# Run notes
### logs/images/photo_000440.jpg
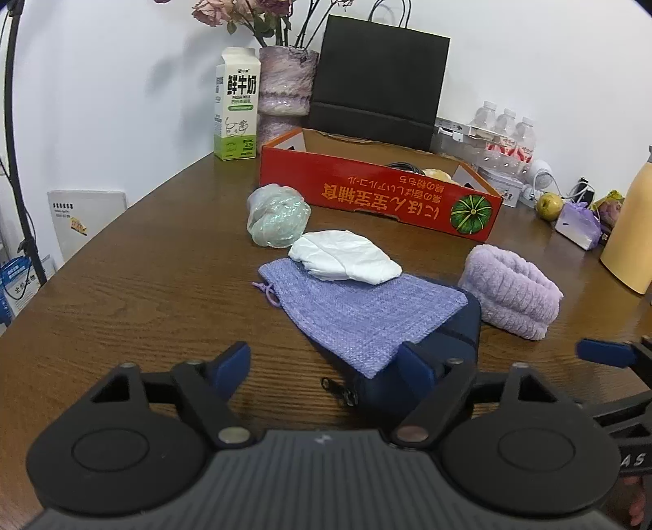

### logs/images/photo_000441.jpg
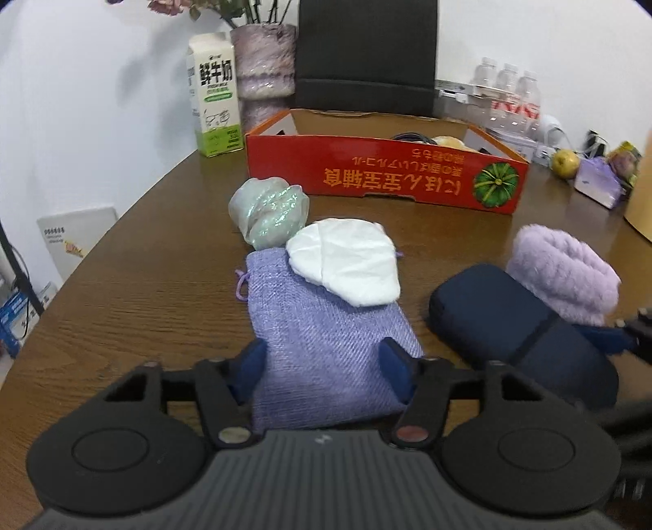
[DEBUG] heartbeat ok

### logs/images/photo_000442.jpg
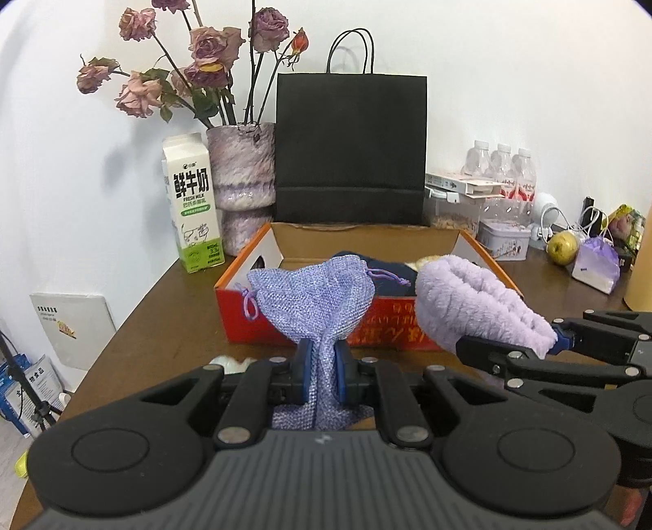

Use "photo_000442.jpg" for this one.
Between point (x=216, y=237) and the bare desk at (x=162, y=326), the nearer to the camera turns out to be the bare desk at (x=162, y=326).
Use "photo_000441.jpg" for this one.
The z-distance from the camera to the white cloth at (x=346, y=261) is 7.6 inches.
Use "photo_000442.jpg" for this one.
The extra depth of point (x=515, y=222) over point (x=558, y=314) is 7.9 inches.
